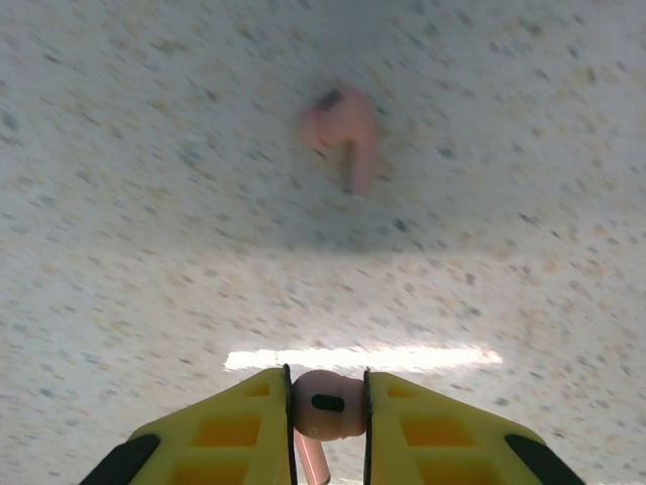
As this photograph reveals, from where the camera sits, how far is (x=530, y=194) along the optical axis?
0.122 meters

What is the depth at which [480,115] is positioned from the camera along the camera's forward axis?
0.118 metres

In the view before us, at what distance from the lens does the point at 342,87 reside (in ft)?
0.393

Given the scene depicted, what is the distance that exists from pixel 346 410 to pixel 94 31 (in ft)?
0.440

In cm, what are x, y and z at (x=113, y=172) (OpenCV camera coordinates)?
(-7.2, -2.5, 13.3)

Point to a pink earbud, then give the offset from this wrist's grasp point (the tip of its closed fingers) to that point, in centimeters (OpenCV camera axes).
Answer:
(325,405), offset (-0.1, -0.1, -0.9)

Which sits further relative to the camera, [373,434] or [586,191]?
[586,191]

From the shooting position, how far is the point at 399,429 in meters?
0.065

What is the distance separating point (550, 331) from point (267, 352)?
9.8 cm

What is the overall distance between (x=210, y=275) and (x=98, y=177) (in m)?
0.051

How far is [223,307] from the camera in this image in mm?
142

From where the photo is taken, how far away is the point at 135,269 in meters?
0.141

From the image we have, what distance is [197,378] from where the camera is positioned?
0.150 m

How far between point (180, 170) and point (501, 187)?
0.104 m

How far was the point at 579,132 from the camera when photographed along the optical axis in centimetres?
11.6

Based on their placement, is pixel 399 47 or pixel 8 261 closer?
pixel 399 47

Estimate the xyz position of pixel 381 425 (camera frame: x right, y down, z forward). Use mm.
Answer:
(10, 30, 66)

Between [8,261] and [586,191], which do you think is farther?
[8,261]
